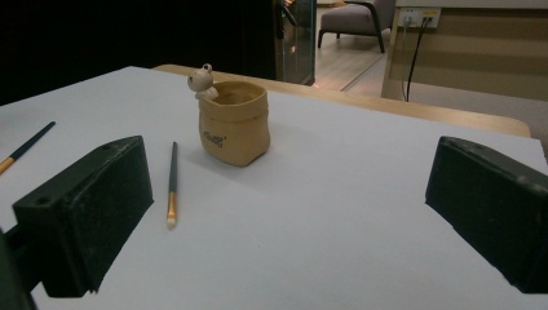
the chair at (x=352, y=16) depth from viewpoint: 301.7 centimeters.
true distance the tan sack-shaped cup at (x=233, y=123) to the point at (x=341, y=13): 322.6 centimeters.
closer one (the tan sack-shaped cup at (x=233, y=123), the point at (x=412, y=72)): The tan sack-shaped cup at (x=233, y=123).
